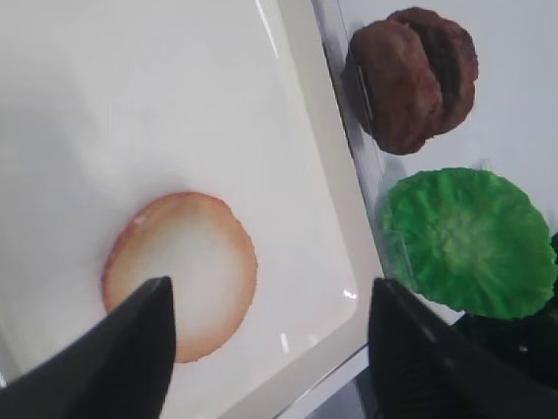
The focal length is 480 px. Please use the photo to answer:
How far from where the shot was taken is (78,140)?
0.26 m

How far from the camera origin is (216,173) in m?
0.30

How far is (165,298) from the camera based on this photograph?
11.0cm

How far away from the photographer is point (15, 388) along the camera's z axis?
7.2cm

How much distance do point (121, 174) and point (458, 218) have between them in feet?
0.79

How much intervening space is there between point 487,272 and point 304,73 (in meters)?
0.20

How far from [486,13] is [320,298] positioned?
1.064 ft

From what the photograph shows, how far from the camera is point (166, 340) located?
0.11 meters

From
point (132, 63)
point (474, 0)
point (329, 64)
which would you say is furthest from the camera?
point (474, 0)

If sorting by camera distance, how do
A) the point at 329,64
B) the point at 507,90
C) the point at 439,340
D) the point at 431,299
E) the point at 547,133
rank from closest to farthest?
1. the point at 439,340
2. the point at 329,64
3. the point at 431,299
4. the point at 507,90
5. the point at 547,133

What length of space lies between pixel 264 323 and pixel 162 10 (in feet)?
0.70

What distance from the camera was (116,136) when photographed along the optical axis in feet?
0.88

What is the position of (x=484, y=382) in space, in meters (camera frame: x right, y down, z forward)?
(0.031, 0.026, 0.075)

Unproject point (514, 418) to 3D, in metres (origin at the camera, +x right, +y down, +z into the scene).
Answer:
(0.030, 0.027, 0.064)

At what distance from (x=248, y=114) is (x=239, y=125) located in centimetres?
1.1

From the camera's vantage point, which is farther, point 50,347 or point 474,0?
point 474,0

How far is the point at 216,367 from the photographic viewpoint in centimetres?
31.5

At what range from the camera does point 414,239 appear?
1.271 feet

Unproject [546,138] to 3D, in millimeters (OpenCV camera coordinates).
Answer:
(303, -81, 549)

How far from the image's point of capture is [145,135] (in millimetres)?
277

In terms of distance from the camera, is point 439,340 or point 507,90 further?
point 507,90

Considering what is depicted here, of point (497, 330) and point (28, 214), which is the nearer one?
point (28, 214)
